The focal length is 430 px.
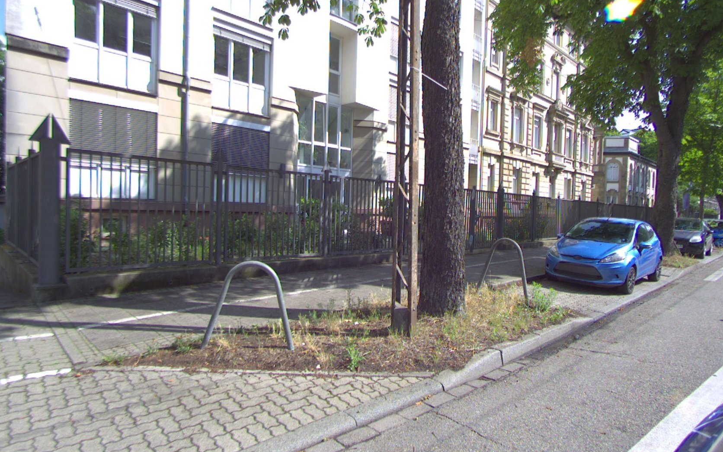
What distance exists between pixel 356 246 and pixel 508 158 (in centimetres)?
1967

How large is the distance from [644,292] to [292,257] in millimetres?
7244

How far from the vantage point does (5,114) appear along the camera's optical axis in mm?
9926

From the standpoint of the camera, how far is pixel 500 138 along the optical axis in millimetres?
26337

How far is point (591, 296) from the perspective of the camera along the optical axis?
8146 mm

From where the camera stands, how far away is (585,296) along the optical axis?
26.5 ft

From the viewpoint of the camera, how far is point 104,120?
11461 millimetres

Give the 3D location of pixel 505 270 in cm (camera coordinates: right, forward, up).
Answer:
(336, 1004, -99)

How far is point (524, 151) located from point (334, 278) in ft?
78.2

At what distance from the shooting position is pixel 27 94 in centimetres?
1024

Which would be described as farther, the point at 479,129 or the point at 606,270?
the point at 479,129

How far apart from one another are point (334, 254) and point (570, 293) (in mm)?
4857

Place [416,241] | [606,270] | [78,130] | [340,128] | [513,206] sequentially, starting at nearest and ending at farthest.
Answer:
[416,241]
[606,270]
[78,130]
[513,206]
[340,128]

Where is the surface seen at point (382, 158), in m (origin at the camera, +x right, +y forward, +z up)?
(0.94, 18.95, 2.87)

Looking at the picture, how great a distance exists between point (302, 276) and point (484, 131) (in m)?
19.8

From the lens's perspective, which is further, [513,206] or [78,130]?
[513,206]

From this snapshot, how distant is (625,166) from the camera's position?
46.3 meters

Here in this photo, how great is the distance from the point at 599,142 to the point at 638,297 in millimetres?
36466

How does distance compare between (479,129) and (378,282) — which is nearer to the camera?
(378,282)

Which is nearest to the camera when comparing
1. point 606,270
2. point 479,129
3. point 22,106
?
point 606,270

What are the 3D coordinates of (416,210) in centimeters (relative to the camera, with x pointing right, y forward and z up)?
(59, 462, 16)

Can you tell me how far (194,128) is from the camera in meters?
13.1

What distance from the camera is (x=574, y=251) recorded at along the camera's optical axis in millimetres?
8940
